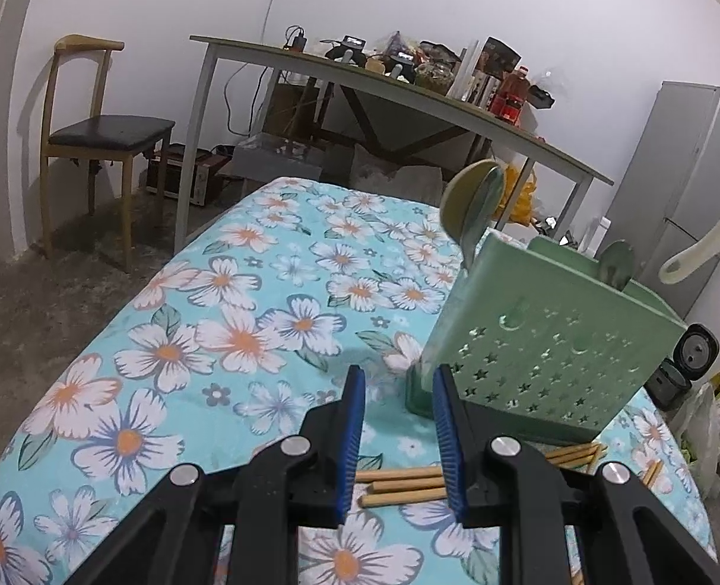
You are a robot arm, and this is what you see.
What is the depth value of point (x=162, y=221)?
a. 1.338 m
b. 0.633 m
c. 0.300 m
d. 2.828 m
a. 1.338 m
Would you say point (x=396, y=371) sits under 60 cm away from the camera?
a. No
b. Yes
b. Yes
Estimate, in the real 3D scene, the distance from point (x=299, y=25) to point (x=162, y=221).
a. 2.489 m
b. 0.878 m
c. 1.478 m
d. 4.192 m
c. 1.478 m
